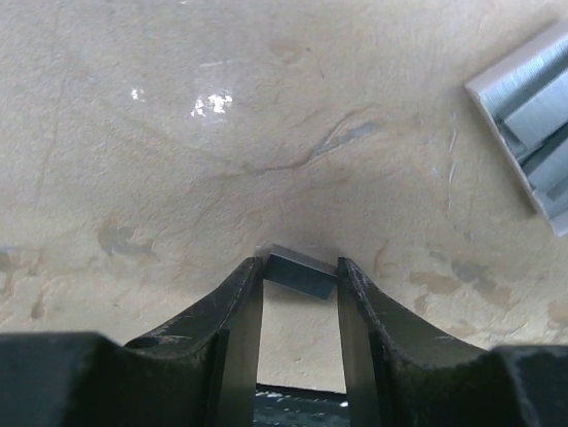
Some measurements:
Roughly how much farther back than the point at (395, 16) is the point at (515, 213)? Use a full sentence.
Depth-wise, the point at (515, 213) exceeds the point at (395, 16) by 22 mm.

distance from camera to the small open tray at (559, 120)? Use a full sentence.
As far as I can tell, the small open tray at (559, 120) is 106 mm from the camera.

Which lies at a shorter distance from the camera: the point at (212, 335) or the point at (298, 304)? Use a full sentence.
The point at (212, 335) and the point at (298, 304) differ in depth, and the closer of them is the point at (212, 335).

From where this photo was taken, how far away is the point at (53, 87)? Use a full sentence.
The distance from the camera to the point at (53, 87) is 132 mm.

Which has the lower depth value, the point at (44, 263) or the point at (340, 157)? Use a full sentence.
The nearer to the camera, of the point at (44, 263) and the point at (340, 157), is the point at (340, 157).

